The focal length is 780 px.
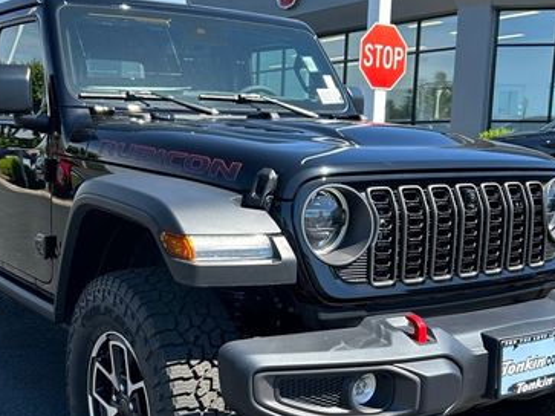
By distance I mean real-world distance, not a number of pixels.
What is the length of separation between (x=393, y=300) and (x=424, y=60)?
19737 mm

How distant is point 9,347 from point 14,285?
3.54 ft

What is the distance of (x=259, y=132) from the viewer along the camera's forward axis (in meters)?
3.02

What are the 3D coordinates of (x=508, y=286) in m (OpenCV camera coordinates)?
(0.83, 0.29, 2.88)

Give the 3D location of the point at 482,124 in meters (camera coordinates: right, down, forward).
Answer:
(4.97, -2.01, 19.67)

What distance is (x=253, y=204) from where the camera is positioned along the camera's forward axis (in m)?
2.40

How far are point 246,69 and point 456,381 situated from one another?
91.0 inches

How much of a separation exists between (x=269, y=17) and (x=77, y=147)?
1626mm

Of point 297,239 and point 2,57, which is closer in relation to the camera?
point 297,239

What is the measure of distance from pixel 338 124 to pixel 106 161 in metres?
1.02

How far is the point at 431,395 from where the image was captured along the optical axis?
2.22m

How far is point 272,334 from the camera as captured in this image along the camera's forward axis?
260 cm

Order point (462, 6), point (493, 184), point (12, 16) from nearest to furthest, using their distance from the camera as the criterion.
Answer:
point (493, 184), point (12, 16), point (462, 6)

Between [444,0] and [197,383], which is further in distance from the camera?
[444,0]

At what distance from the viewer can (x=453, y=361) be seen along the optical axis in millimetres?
2288

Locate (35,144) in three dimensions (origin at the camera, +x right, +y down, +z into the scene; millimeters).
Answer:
(-1125, -297, 3596)

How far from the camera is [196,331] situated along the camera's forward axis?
2.38 m

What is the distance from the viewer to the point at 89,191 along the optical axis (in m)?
2.81

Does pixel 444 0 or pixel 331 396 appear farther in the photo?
pixel 444 0

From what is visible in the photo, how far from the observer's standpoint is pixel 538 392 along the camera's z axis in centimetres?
258

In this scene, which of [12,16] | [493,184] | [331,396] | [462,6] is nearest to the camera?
[331,396]

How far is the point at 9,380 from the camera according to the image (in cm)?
421

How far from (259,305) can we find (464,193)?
0.79m
